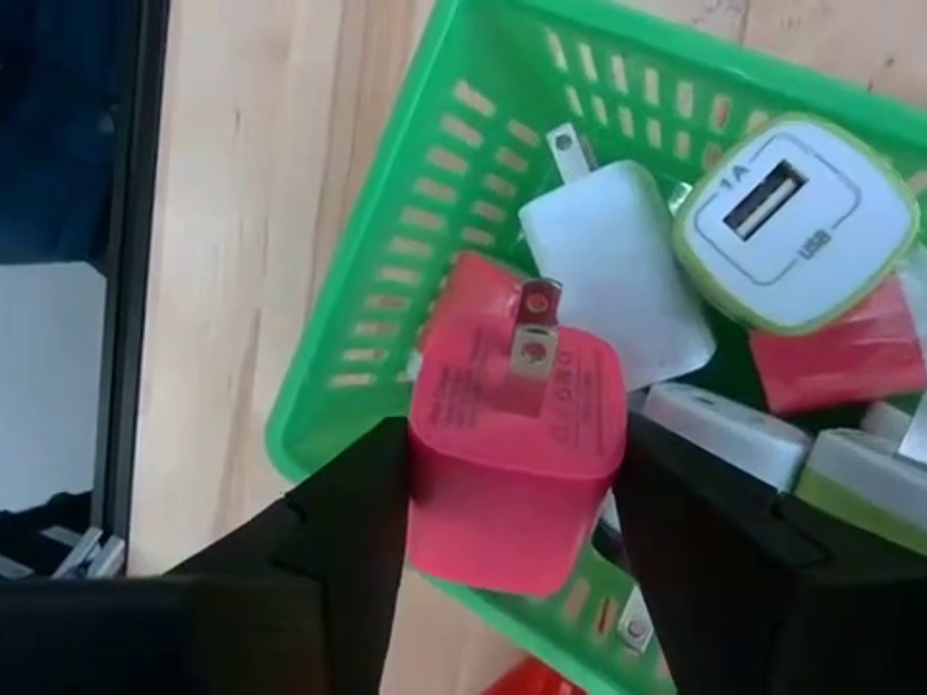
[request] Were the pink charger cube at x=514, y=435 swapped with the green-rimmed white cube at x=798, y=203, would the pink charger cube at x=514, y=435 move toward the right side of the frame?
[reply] yes
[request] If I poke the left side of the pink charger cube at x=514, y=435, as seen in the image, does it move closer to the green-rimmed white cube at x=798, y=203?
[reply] yes
